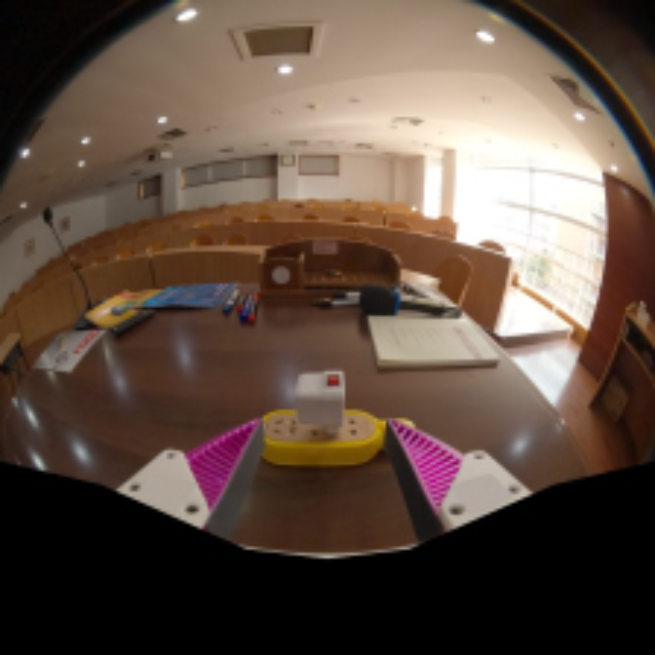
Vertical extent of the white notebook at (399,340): 1.6 cm
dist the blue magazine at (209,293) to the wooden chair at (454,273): 188.6 cm
